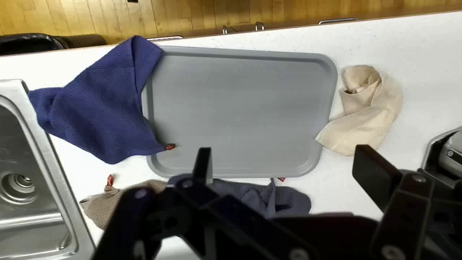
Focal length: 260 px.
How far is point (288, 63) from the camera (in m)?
0.56
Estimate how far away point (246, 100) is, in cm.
58.3
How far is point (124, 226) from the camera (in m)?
0.09
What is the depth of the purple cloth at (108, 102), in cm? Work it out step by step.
True size ≈ 20.6 cm
Edges: (89, 66), (136, 155)
Size in pixels = √((136 - 89)² + (155 - 66)²) = 101 px
Distance from the camera = focal length × true size / size in pixels = 260 × 20.6 / 101 = 53.0 cm
